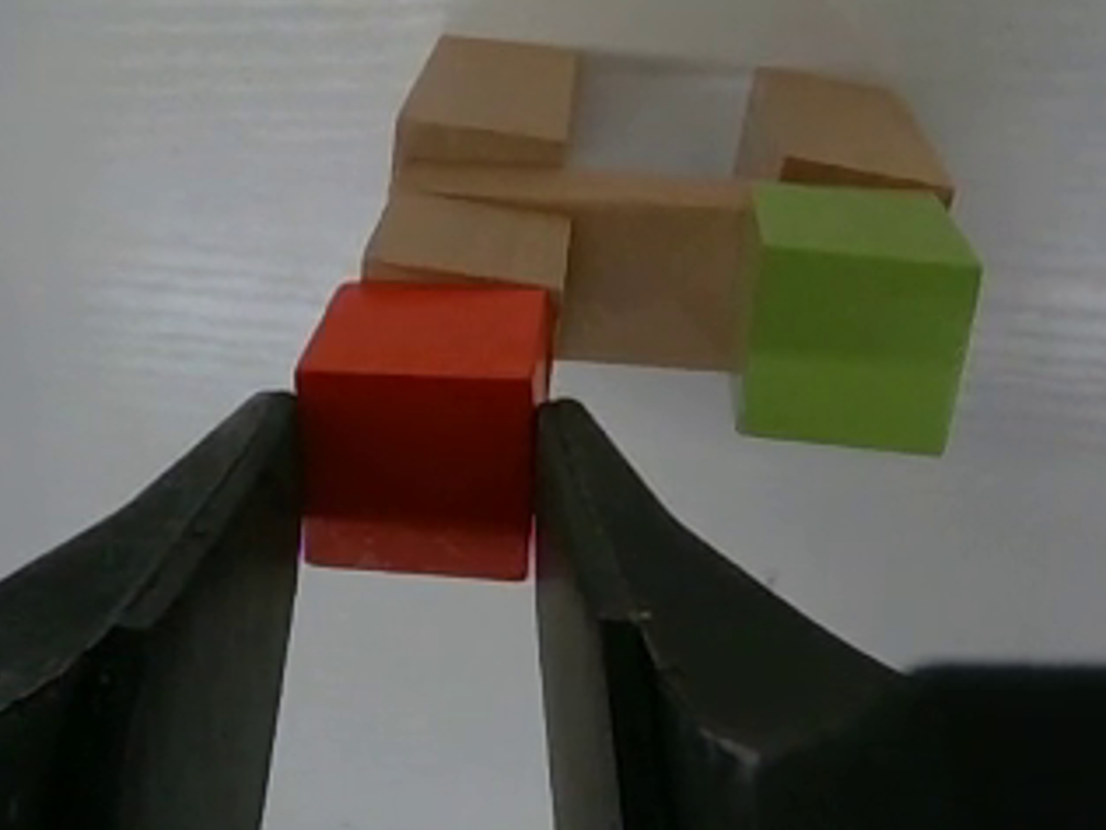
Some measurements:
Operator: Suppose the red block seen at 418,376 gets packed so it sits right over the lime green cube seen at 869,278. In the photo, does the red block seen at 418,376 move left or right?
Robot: right
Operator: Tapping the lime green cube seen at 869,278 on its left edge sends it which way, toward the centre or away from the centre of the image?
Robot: away from the centre
